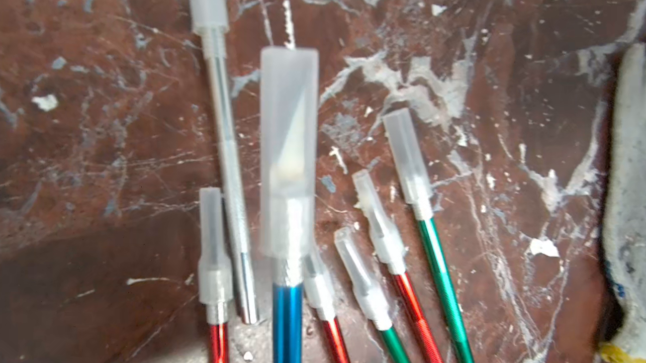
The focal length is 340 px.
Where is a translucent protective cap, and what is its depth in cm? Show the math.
Position in the image: (399, 126)
Endpoints: (395, 111), (425, 220)
Size in the image = √((425 - 395)² + (220 - 111)²) = 113 px
Actual size ≈ 5.0 cm
Distance = focal length × actual size / size in the image = 340 × 5.0 / 113 = 15.0 cm
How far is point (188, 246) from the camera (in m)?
0.13
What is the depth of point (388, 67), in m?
0.15
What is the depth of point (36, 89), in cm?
10.8
